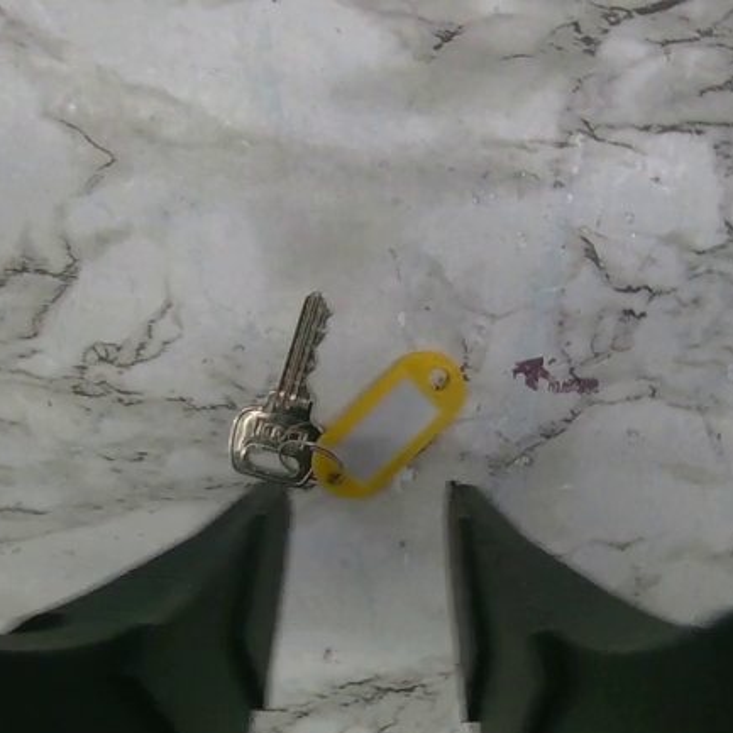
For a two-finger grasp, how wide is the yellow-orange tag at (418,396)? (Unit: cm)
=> Something like 2.3 centimeters.
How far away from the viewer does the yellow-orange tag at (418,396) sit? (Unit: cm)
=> Somewhere near 18.2 centimeters.
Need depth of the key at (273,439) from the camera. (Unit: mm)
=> Its depth is about 181 millimeters.
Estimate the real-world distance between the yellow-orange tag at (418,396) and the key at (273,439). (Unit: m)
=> It's about 0.041 meters.
